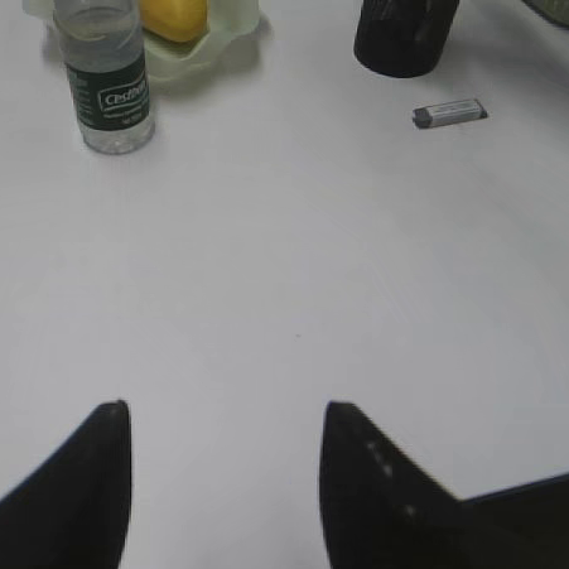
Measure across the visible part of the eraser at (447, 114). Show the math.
Real size: about 6.0 cm
Opposite edges: (412, 120), (483, 108)
Size in the image = sqrt((483 - 412)^2 + (120 - 108)^2) = 72 px
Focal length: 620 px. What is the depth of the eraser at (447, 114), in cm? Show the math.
Distance from the camera = focal length * real size / size in the image = 620 * 6.0 / 72 = 51.7 cm
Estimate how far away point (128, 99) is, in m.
0.46
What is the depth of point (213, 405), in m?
0.37
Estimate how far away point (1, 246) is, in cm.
43.6
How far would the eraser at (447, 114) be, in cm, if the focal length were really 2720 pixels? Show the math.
Distance from the camera = focal length * real size / size in the image = 2720 * 6.0 / 72 = 226.7 cm
